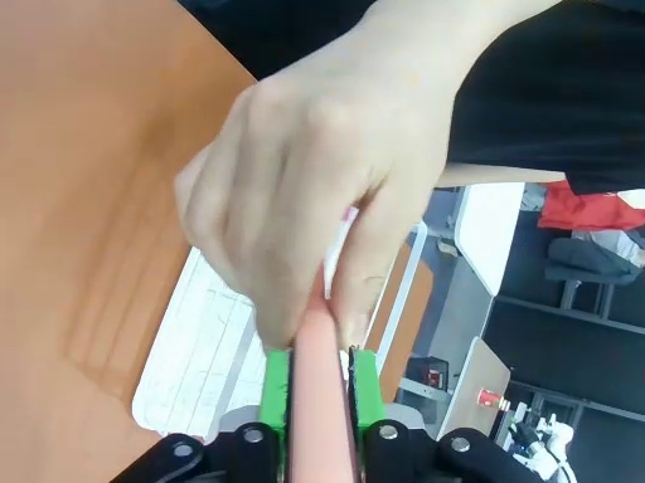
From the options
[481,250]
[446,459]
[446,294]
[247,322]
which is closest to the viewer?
[446,459]

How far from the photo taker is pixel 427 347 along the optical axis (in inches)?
136.98

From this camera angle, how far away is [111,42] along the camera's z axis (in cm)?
39.7

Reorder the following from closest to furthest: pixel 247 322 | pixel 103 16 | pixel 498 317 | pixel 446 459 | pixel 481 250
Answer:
pixel 446 459 → pixel 103 16 → pixel 247 322 → pixel 481 250 → pixel 498 317

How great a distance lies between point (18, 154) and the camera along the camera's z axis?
345 millimetres

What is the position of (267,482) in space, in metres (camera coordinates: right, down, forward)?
(-0.012, 0.053, 0.090)

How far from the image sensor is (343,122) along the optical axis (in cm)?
16.2

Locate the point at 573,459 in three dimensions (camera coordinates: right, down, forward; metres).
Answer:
(2.354, 2.016, 3.472)

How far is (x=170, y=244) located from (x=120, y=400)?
0.193m

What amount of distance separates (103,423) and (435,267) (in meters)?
3.122

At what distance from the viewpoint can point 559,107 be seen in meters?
0.457

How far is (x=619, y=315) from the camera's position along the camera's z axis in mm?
3938

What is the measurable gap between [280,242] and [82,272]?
1.096 feet

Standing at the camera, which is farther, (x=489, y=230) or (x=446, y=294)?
(x=446, y=294)

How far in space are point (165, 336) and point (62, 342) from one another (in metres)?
0.131

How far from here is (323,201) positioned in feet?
0.553

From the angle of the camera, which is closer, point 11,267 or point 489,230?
point 11,267

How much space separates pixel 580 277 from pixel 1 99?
3591 millimetres

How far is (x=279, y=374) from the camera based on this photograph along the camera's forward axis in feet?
0.449

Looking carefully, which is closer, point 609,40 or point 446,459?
point 446,459

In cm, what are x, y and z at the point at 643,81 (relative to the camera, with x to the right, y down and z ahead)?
(33.5, -17.1, 37.5)

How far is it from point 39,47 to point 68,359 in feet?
1.022

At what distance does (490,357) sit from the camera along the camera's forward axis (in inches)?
84.90
